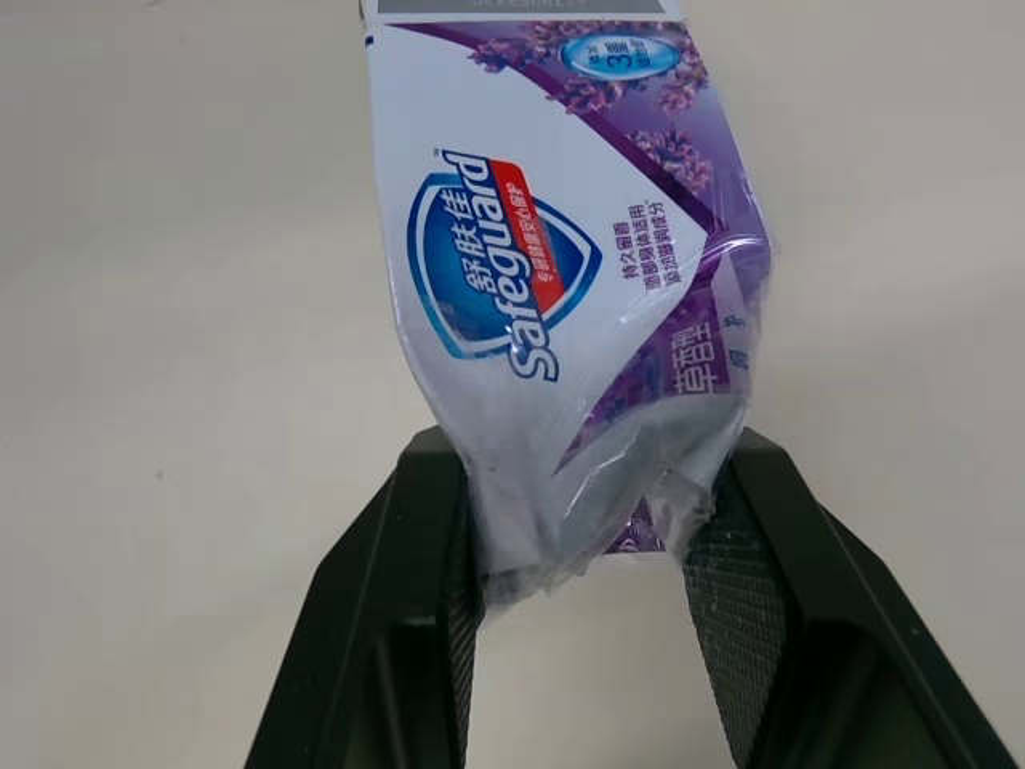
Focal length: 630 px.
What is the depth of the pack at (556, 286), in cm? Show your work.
True span: about 5.3 cm
Opposite edges: (395, 308), (769, 257)
Apparent span = sqrt((769 - 395)^2 + (308 - 257)^2) = 377 px
Depth = focal length * true span / apparent span = 630 * 5.3 / 377 = 8.9 cm
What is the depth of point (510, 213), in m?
0.085
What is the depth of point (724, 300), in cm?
8.2
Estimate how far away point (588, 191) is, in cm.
8.9
